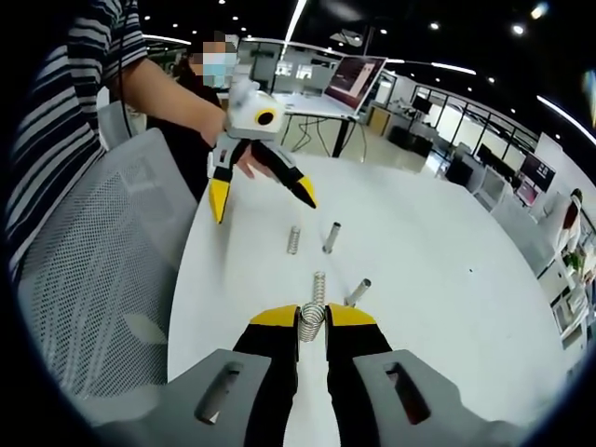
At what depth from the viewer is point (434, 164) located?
4.162 meters

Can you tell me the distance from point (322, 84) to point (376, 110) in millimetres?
1545

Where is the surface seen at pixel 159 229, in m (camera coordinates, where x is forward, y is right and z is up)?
(0.238, -0.221, -0.014)

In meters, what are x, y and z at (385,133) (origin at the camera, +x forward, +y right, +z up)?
(4.428, 2.014, 2.226)

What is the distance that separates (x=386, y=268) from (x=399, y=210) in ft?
0.707

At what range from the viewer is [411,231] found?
0.411 m

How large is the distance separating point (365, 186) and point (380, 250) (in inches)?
9.39

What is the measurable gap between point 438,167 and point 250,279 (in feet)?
17.450

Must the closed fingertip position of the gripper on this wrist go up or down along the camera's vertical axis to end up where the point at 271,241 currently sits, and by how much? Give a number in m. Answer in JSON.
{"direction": "up", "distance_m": 0.028}

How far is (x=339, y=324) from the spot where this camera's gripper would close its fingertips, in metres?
0.047

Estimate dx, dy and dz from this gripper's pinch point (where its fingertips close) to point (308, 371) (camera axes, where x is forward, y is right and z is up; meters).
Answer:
(0.046, -0.001, -0.104)

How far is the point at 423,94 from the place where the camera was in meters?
4.179

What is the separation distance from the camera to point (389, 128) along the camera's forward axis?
4332mm

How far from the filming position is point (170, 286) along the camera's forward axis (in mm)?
231

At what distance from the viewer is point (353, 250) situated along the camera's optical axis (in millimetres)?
329

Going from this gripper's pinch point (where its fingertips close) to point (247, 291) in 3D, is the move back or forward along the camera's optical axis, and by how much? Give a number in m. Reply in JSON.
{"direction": "forward", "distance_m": 0.111}

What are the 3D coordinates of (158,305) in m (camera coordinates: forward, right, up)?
(0.194, -0.201, -0.116)

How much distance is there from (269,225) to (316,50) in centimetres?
557.4

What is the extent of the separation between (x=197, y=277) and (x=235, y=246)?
0.077m

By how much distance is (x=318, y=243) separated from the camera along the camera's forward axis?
0.327m

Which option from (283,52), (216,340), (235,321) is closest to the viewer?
(216,340)

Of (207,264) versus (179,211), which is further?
(179,211)

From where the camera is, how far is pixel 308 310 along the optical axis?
0.380 feet

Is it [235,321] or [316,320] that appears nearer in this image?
[316,320]

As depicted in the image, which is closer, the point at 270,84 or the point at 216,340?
the point at 216,340

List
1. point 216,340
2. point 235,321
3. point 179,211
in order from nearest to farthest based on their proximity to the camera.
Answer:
1. point 216,340
2. point 235,321
3. point 179,211

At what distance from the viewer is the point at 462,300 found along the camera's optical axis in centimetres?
27.6
